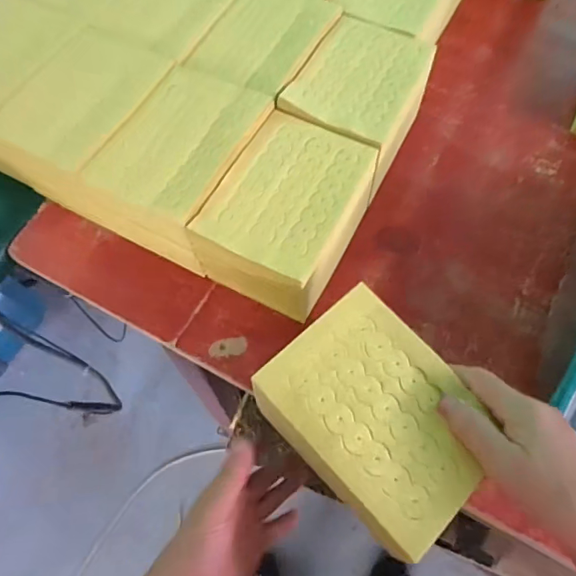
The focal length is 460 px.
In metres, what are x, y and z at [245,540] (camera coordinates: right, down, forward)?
(-0.035, 0.208, 0.376)

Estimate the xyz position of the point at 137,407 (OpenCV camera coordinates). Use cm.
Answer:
(-40.7, 32.2, 123.2)

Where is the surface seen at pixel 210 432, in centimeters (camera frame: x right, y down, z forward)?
(-21.9, 40.8, 128.6)

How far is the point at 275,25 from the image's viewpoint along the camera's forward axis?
50.1cm

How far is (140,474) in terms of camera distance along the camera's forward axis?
3.939 feet

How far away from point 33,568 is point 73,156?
109.3 cm

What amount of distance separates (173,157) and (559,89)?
0.534 meters

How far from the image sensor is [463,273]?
49.2 centimetres

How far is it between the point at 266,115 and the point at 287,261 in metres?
0.158

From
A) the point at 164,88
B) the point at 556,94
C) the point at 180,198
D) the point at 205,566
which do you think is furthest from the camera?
the point at 556,94

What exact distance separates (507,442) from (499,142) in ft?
1.331

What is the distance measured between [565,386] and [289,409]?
236mm

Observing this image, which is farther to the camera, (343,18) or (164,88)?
(343,18)

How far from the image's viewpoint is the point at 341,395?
33.3 centimetres

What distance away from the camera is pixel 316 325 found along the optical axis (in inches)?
13.88

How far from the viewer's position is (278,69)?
469mm

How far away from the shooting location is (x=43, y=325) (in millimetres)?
1086

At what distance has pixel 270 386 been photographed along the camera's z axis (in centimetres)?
33.3

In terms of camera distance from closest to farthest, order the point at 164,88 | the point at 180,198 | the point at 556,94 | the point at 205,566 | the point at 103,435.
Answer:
the point at 205,566 → the point at 180,198 → the point at 164,88 → the point at 556,94 → the point at 103,435

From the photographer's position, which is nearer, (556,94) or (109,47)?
(109,47)

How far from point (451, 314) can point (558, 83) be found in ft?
1.302

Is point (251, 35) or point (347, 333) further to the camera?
point (251, 35)

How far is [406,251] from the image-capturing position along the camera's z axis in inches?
19.93
